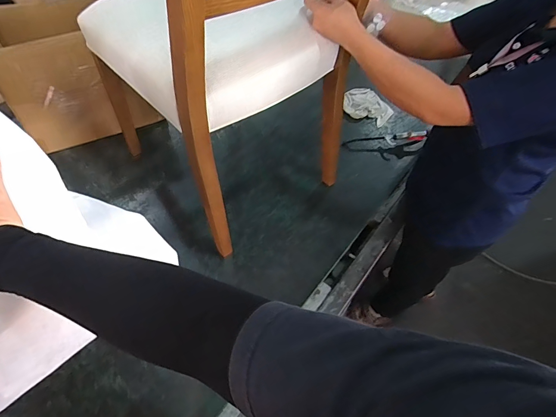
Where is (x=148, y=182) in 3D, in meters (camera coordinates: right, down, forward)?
(-0.411, -0.083, 1.037)

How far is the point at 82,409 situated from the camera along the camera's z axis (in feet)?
2.146

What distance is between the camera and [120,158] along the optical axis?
1.094 meters

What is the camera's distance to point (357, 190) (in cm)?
107.9

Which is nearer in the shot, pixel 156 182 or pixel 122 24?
pixel 122 24

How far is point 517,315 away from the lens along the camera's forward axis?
1500mm

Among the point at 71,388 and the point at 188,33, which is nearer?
the point at 188,33

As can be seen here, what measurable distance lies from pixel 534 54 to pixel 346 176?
52.1cm

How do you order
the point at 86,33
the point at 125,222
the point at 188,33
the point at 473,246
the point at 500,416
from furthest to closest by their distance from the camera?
the point at 473,246 > the point at 86,33 > the point at 125,222 > the point at 188,33 > the point at 500,416

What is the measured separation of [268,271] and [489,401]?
2.306ft

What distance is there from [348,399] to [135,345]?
8.25 inches

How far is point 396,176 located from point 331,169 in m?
0.213

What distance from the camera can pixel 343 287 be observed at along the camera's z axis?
0.858 m

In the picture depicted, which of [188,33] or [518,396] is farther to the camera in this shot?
[188,33]

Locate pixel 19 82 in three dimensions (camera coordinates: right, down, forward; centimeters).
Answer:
(-74.0, -36.0, 90.1)

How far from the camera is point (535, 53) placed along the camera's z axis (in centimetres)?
74.4

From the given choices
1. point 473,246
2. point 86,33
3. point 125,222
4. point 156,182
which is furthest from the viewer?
point 156,182

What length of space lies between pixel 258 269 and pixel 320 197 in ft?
1.080

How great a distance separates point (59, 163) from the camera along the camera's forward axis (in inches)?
40.89

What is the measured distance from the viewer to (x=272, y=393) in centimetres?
23.5

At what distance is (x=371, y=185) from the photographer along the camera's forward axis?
1.093 m

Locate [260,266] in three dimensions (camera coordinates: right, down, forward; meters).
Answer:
(-0.049, 0.151, 0.875)

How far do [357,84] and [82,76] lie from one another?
3.280ft
